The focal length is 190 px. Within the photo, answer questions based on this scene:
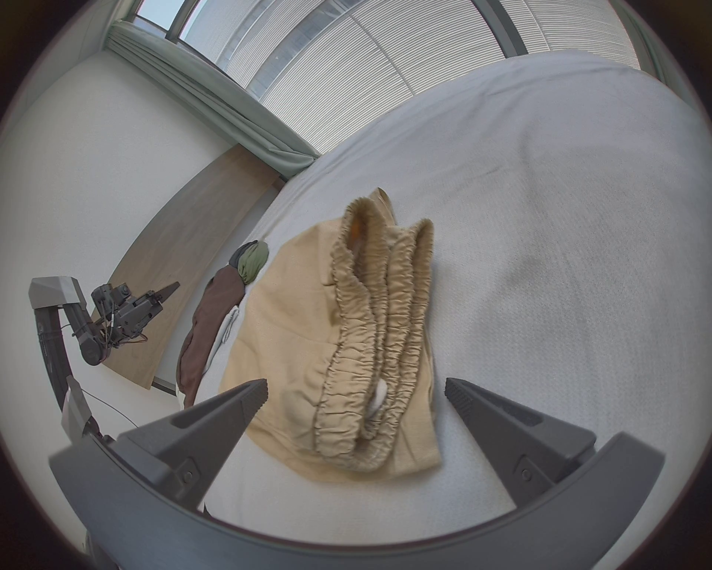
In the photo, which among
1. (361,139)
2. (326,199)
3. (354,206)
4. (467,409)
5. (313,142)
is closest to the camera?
(467,409)

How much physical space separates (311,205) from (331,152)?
0.65 m

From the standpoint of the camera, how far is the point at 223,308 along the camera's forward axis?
0.41m

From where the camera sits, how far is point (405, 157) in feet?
0.86

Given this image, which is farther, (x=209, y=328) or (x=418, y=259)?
(x=209, y=328)

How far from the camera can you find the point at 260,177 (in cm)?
112.7

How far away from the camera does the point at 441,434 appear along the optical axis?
7.1cm

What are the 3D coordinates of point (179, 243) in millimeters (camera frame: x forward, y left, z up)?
(736, 872, 211)

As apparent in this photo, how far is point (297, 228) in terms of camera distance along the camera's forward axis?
1.314 ft

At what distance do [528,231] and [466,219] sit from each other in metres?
0.05

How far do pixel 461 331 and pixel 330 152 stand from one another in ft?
3.57

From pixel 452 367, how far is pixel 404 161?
0.926ft

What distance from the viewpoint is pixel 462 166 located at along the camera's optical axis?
0.16 m

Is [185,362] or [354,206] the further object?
[185,362]

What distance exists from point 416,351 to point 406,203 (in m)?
0.15

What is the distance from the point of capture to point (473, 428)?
0.06m

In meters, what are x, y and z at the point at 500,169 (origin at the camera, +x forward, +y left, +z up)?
(0.128, -0.128, 0.103)

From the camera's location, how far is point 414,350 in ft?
0.33

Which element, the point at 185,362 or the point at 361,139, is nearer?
the point at 185,362

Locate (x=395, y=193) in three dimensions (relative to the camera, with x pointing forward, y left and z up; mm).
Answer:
(216, -48, 112)

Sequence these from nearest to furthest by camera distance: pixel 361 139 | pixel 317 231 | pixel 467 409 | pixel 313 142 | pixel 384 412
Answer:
pixel 467 409 → pixel 384 412 → pixel 317 231 → pixel 361 139 → pixel 313 142

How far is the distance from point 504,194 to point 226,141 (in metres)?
1.62

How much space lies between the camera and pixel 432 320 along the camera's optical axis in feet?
0.35
